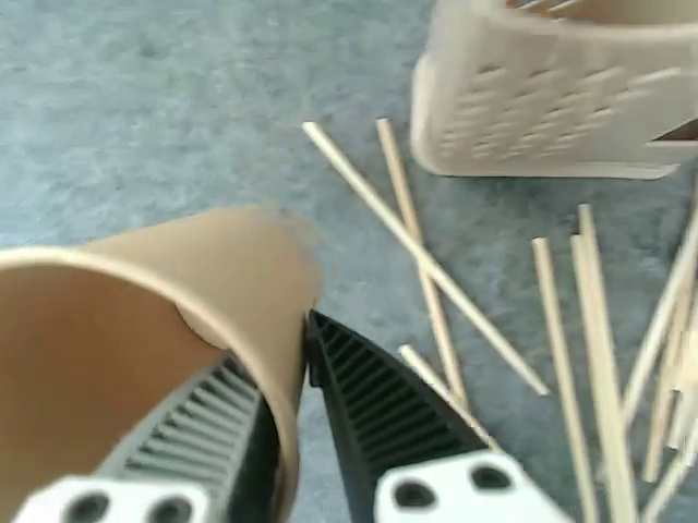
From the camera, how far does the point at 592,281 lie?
263 mm

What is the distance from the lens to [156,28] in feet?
0.992

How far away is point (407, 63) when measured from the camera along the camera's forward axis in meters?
0.285

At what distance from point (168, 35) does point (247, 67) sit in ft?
0.179

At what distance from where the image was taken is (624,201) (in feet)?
0.869

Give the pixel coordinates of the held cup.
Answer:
[165, 282]

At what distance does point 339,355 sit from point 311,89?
0.216m

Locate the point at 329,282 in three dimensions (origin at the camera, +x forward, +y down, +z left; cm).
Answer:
(27.6, 1.1, 1.0)

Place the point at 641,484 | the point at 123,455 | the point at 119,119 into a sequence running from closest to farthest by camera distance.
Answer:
1. the point at 123,455
2. the point at 641,484
3. the point at 119,119

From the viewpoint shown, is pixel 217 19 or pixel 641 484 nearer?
pixel 641 484

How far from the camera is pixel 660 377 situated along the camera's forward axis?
25.6 centimetres

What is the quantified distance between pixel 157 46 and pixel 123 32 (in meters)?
0.025

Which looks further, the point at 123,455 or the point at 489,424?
the point at 489,424

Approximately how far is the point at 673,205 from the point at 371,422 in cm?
24.7

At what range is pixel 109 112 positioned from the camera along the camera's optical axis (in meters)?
0.298

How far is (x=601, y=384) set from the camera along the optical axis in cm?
25.8

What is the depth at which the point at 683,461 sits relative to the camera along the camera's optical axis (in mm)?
249

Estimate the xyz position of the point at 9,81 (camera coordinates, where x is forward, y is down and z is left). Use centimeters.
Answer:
(30.8, -11.5, 21.3)
